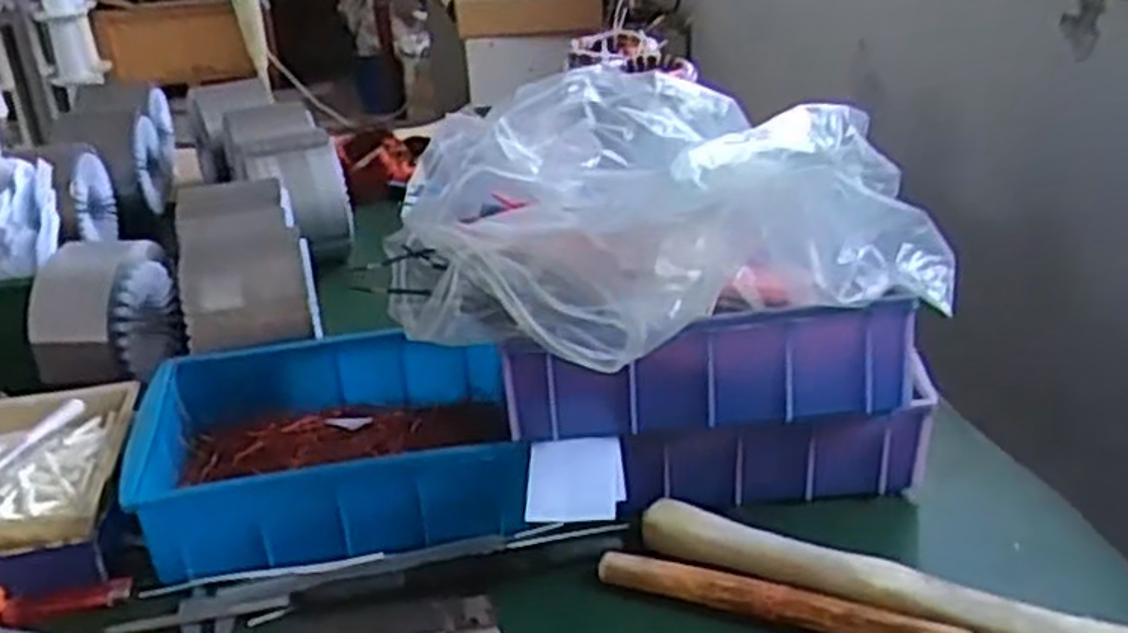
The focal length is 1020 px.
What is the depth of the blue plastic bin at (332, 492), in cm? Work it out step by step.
Edge pixels: (119, 503), (525, 445)
Actual span ≈ 32.2 cm
Span in pixels = √((525 − 119)² + (503 − 445)²) = 410 px
Distance = focal length × actual span / span in pixels = 1020 × 32.2 / 410 = 80.1 cm
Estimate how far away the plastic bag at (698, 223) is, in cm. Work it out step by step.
Edge pixels: (389, 316), (939, 229)
Actual span ≈ 34.3 cm
Span in pixels = √((939 − 389)² + (316 − 229)²) = 557 px
Distance = focal length × actual span / span in pixels = 1020 × 34.3 / 557 = 62.8 cm
